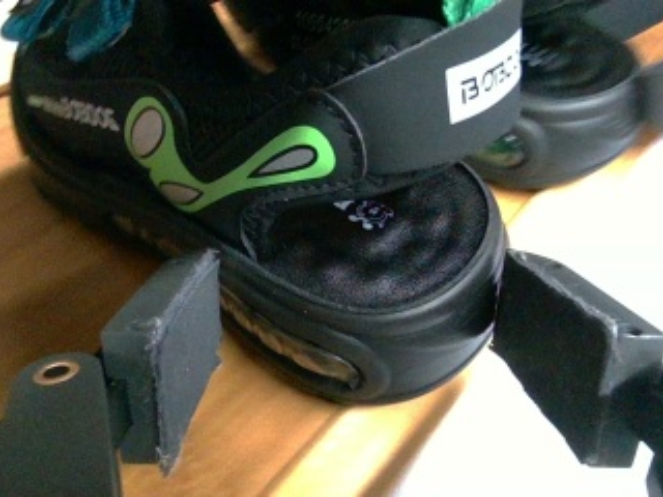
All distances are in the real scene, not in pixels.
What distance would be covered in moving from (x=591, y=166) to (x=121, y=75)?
150 mm

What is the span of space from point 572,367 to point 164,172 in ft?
0.325

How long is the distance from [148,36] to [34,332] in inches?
3.56

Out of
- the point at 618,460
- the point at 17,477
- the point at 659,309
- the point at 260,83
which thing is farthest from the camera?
the point at 659,309

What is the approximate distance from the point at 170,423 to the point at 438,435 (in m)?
0.077

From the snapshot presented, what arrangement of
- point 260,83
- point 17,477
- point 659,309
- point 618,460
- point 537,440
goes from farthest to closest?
1. point 659,309
2. point 537,440
3. point 260,83
4. point 618,460
5. point 17,477

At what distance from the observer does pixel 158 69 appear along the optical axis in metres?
0.110

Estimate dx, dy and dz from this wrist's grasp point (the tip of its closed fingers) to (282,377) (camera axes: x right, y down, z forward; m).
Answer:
(-0.020, 0.028, 0.010)

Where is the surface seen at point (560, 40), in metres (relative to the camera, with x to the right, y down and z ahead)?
(0.082, -0.075, 0.163)

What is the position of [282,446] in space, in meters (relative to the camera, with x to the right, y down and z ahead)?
(-0.012, 0.050, 0.113)

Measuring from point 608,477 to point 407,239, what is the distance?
69mm

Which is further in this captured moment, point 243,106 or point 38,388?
point 243,106

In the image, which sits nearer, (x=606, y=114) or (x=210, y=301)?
(x=210, y=301)

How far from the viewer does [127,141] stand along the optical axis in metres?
0.117

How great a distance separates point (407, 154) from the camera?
3.84 inches

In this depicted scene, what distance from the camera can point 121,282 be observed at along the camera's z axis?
14.0cm

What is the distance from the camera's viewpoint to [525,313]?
0.088 meters

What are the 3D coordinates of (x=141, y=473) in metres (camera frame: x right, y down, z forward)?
(-0.042, 0.049, 0.097)

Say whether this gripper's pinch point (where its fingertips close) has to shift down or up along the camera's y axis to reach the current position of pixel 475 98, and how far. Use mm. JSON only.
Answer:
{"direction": "up", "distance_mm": 39}

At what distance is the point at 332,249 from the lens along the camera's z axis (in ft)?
0.381

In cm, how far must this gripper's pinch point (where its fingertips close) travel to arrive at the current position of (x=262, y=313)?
2.6

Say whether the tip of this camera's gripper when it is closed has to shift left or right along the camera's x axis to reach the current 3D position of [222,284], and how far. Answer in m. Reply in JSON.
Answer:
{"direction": "left", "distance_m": 0.035}

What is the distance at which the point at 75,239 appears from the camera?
0.149 m

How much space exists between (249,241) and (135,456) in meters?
0.060

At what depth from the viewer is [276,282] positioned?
11.0 centimetres

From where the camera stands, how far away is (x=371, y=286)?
4.30 inches

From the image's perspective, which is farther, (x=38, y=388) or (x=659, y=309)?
(x=659, y=309)
